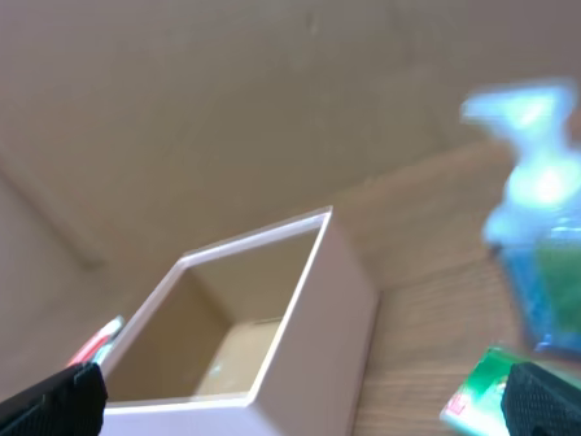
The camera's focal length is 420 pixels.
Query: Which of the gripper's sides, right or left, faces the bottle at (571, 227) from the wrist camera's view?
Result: Right
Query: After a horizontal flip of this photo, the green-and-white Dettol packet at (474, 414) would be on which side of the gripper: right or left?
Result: Left
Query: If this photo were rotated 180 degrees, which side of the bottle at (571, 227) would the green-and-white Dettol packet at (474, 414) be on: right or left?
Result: Right
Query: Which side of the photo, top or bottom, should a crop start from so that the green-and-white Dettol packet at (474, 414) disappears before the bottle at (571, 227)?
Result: Bottom
